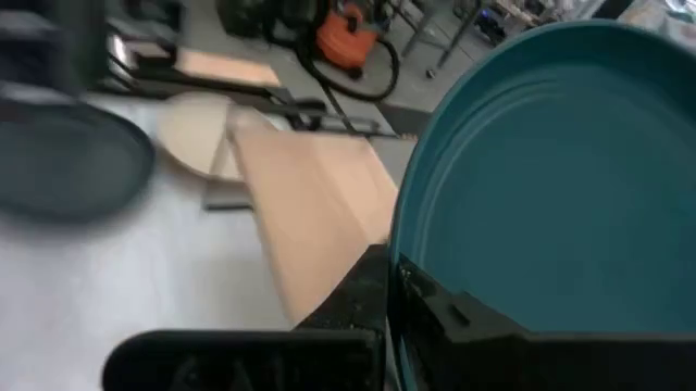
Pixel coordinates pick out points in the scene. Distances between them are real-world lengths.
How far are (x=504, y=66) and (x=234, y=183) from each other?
0.44 meters

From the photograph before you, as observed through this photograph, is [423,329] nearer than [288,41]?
Yes

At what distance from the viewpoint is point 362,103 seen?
8.269 feet

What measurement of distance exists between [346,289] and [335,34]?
2.60 m

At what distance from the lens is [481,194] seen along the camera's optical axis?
5.58 inches

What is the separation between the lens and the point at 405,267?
88mm

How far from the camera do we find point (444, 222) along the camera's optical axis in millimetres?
137

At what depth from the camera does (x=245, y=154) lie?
1.183 ft

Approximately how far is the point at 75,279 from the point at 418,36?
10.963 ft

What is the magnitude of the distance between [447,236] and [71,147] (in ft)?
1.56

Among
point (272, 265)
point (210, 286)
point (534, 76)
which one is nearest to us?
point (534, 76)

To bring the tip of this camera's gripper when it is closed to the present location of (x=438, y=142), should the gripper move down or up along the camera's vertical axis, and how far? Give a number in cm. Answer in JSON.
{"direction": "up", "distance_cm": 3.8}

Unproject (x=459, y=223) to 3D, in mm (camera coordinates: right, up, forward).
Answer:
(43, -10, 139)

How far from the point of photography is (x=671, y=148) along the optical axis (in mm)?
161

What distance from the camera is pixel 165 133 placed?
1.683ft

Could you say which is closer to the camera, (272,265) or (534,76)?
(534,76)

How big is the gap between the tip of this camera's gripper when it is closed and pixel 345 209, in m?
0.27

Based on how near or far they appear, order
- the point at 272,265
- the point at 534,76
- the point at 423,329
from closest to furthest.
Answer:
the point at 423,329, the point at 534,76, the point at 272,265

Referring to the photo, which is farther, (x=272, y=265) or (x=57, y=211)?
(x=57, y=211)

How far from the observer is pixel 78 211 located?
0.38 meters

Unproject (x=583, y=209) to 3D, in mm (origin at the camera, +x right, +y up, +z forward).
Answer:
(102, -5, 152)

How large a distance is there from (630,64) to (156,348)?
19.8 centimetres

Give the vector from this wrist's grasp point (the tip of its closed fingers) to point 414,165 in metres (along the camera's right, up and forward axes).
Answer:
(0.010, 0.028, 0.003)

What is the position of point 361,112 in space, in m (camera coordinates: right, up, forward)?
(0.085, 0.583, 2.435)

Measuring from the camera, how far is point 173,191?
45.8 cm

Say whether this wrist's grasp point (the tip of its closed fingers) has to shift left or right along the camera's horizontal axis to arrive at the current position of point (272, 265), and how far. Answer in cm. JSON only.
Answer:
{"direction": "left", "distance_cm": 7.6}

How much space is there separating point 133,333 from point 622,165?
1.326 ft
